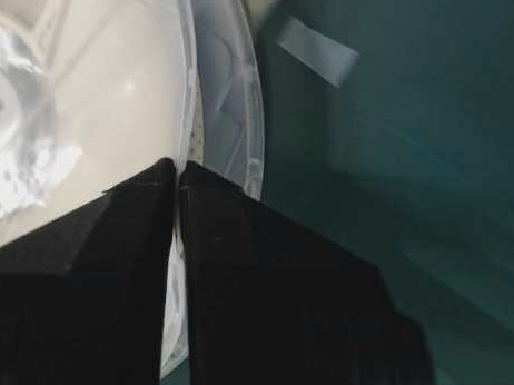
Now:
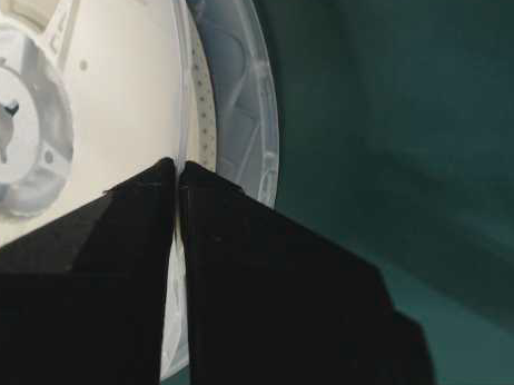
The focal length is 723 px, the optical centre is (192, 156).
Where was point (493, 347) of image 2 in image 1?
out of view
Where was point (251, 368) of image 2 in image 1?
on the gripper
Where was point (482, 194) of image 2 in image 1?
out of view
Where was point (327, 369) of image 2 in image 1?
on the gripper
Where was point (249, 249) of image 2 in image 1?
on the gripper
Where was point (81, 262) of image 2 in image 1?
on the gripper
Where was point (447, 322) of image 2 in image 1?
out of view
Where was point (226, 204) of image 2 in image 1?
on the gripper
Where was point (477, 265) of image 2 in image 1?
out of view
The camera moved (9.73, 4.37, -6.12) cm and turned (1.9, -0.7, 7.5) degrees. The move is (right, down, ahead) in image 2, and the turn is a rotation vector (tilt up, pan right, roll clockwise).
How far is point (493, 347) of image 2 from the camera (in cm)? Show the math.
Match in image 1: out of view, so can't triangulate
Depth by eye ≈ 15.0 cm
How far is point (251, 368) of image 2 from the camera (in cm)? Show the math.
Match in image 1: it moves with the camera, so can't triangulate
Depth by eye ≈ 7.6 cm
